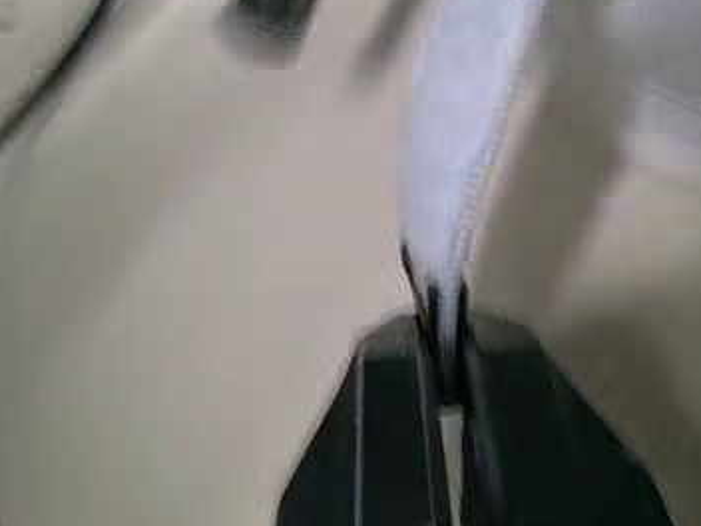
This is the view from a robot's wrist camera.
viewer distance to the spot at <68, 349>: 17.6 cm.
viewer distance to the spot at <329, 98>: 15.3 cm.
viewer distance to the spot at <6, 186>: 23.2 cm.
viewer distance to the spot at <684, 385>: 9.2 cm.
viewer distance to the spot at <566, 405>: 7.8 cm.
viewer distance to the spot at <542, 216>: 11.4 cm.
